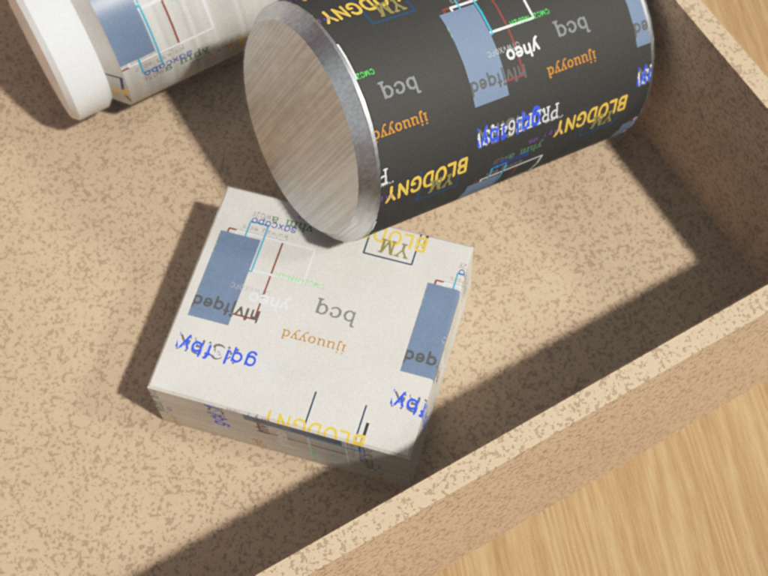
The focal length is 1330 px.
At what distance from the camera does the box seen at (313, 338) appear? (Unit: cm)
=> 40.3 cm.
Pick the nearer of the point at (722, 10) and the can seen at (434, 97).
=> The can seen at (434, 97).
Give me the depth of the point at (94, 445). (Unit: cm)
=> 42.1 cm.
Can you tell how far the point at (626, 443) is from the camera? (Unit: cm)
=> 39.6 cm.
